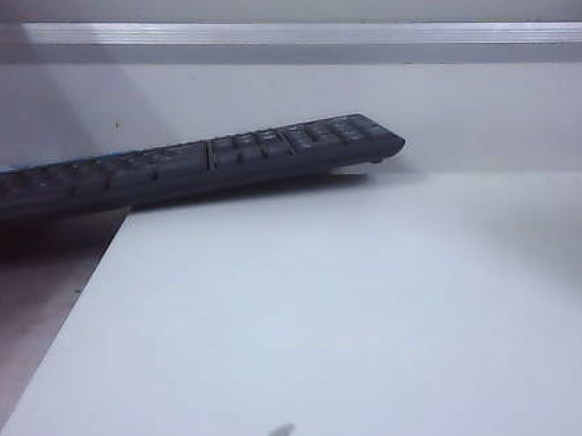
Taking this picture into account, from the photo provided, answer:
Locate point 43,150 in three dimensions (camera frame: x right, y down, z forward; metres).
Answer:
(-0.247, -0.067, 0.630)

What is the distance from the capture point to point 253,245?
0.403m

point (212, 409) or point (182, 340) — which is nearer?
point (212, 409)

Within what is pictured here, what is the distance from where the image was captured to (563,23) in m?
0.567

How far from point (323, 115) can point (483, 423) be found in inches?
15.67

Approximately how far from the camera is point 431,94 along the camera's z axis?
0.585 metres

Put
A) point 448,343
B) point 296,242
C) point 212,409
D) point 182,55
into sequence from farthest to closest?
point 182,55
point 296,242
point 448,343
point 212,409

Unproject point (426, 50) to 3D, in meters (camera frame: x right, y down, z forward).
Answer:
(0.127, -0.158, 0.568)

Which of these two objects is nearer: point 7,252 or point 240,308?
point 240,308

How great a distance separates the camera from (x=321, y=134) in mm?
510

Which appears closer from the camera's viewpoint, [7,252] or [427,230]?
[427,230]

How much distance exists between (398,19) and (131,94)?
0.877 feet

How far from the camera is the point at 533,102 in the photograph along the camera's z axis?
579 millimetres

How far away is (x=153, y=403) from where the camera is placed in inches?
10.73

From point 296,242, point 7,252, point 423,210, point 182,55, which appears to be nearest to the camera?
point 296,242

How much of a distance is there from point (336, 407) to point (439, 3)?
0.443 metres

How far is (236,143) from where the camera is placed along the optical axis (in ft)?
1.746

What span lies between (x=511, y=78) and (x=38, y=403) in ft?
1.599

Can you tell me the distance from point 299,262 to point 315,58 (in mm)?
269

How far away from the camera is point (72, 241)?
530 millimetres

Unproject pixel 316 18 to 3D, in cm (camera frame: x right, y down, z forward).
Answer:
(2.5, -19.3, 59.0)

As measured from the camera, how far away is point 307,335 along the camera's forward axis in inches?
12.35

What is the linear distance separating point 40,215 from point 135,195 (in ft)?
0.211
